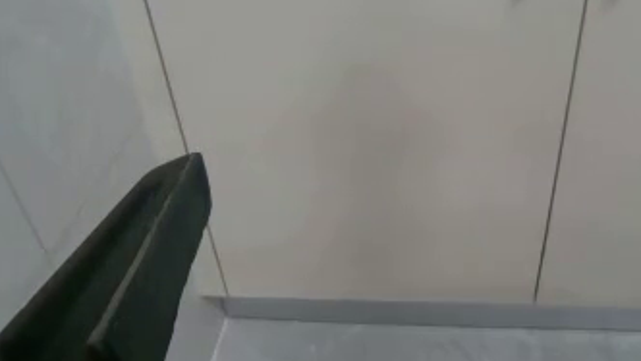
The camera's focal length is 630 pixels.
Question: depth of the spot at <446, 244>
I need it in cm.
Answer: Depth: 74.1 cm.

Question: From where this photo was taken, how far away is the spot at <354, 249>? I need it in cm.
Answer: The camera is 76.3 cm from the spot at <354, 249>.

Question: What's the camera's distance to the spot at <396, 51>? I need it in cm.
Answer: 59.8 cm.

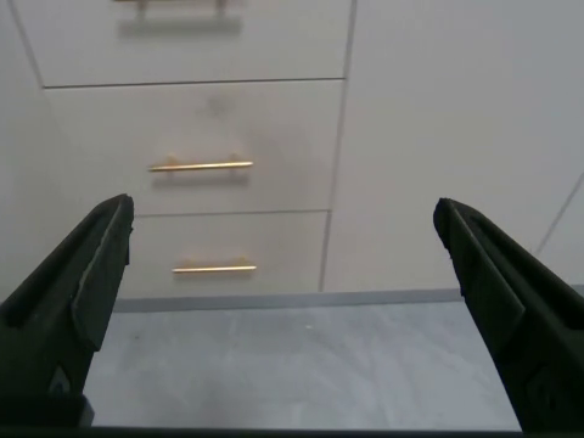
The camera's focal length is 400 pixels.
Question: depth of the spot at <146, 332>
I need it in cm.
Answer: Depth: 82.2 cm.

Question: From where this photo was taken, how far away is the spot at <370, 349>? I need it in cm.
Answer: The camera is 82.9 cm from the spot at <370, 349>.

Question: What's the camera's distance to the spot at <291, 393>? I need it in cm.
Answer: 76.0 cm.

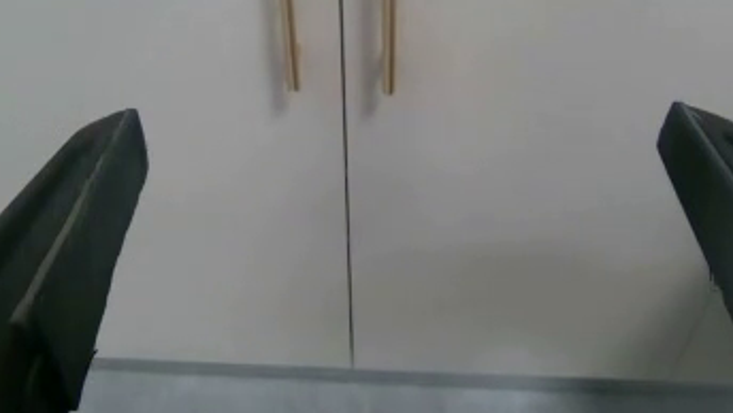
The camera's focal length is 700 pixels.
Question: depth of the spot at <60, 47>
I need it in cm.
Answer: Depth: 60.0 cm.

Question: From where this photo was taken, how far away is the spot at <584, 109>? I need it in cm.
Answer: The camera is 62.9 cm from the spot at <584, 109>.

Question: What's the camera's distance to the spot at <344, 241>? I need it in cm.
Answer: 76.0 cm.

